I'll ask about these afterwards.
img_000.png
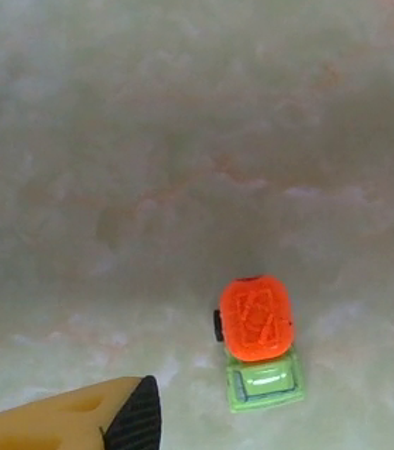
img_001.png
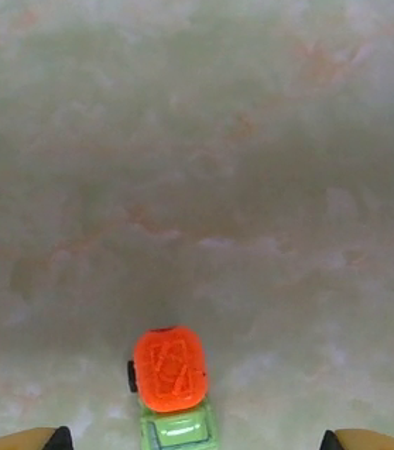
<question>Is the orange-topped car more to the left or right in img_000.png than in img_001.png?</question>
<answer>right</answer>
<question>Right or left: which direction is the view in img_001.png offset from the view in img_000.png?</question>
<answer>right</answer>
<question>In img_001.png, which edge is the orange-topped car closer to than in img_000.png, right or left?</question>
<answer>left</answer>
